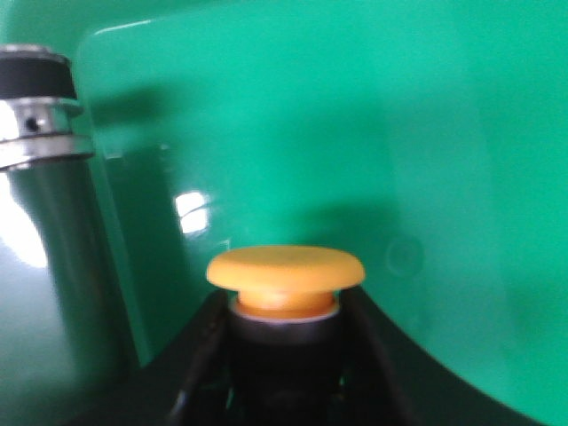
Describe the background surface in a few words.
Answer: Smooth, glossy green surface
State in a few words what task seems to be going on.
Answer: Possibly gripping an orange-topped object
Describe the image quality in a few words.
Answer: Somewhat blurry, with bright glare spots
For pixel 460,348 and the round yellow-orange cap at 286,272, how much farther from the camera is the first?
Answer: about 8.6 centimeters
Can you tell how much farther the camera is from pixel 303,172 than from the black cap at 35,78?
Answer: about 5.2 centimeters
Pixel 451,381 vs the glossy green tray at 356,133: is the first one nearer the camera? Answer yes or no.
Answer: yes
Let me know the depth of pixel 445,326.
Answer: about 17.7 centimeters
